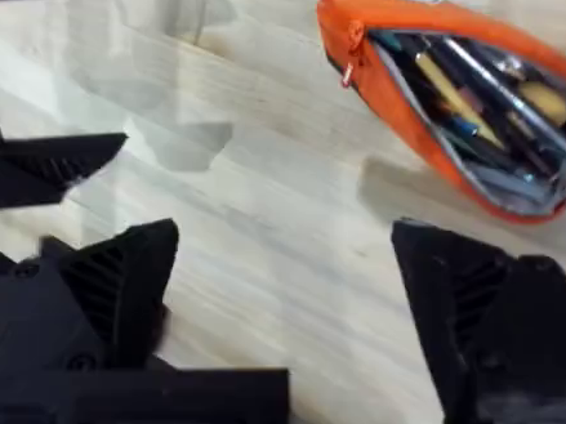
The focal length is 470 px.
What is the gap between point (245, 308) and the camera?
1.669 ft

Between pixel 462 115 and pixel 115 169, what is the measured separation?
380 mm

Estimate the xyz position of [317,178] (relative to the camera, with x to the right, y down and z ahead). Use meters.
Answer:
(0.033, -0.032, 0.442)

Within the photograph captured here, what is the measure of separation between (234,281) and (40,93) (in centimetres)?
32.9

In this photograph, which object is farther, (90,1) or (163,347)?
(163,347)

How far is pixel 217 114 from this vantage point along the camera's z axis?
472 mm

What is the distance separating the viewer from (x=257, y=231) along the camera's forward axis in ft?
1.580

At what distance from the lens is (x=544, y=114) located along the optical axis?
12.85 inches

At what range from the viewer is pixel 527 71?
326 mm

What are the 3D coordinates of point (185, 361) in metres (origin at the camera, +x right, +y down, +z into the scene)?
(-0.115, 0.176, 0.561)

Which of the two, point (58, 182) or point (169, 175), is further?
point (169, 175)

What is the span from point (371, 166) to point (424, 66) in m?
0.104

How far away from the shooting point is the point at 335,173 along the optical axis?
434 millimetres

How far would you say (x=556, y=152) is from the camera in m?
0.324

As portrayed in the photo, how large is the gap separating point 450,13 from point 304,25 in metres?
0.149

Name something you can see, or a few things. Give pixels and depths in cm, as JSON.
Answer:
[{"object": "bag", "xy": [380, 38], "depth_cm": 31.4}]

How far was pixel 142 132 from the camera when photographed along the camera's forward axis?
1.687 feet

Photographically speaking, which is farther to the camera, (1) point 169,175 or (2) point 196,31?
(1) point 169,175
